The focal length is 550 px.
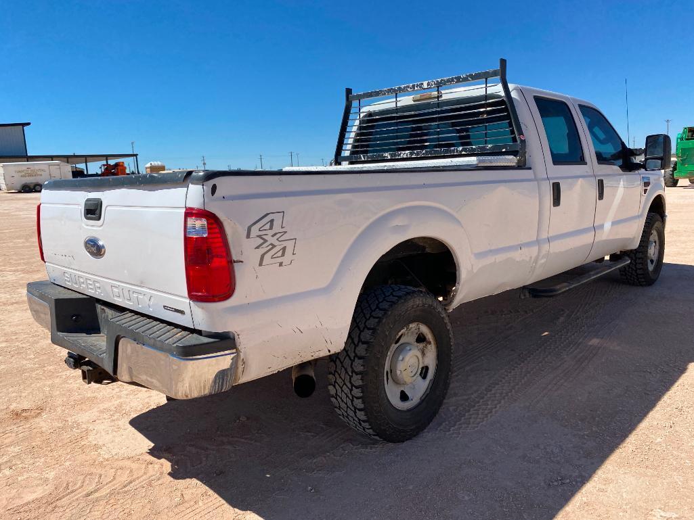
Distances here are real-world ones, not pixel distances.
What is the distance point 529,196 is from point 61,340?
311 centimetres

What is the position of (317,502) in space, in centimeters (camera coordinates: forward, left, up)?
(258, 14, -114)

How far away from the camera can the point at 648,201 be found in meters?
5.92

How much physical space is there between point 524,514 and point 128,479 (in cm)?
194

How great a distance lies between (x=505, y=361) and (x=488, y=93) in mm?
2105

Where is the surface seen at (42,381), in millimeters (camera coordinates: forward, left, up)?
(4008, 2224, -892)

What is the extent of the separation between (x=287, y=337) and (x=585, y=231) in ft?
10.7

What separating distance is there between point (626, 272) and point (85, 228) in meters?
5.69

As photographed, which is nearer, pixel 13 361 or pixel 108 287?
pixel 108 287

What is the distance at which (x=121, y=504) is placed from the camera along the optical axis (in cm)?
260

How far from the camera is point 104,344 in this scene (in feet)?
8.92

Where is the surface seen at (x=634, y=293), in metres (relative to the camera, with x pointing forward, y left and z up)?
(6.13, -3.21, -0.37)

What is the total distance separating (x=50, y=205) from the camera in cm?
319

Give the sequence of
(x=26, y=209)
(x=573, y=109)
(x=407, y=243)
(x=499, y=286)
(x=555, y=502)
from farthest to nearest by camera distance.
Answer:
(x=26, y=209) → (x=573, y=109) → (x=499, y=286) → (x=407, y=243) → (x=555, y=502)

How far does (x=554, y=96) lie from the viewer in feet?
15.3

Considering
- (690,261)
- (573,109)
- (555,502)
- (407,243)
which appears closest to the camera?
(555,502)

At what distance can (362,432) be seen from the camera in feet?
9.70

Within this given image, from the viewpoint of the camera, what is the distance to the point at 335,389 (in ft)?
9.44

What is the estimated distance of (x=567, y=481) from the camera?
105 inches

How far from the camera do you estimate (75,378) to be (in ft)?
13.4

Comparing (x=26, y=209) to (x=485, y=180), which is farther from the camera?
(x=26, y=209)

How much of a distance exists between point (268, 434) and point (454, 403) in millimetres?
1204

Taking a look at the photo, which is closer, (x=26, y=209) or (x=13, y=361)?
(x=13, y=361)
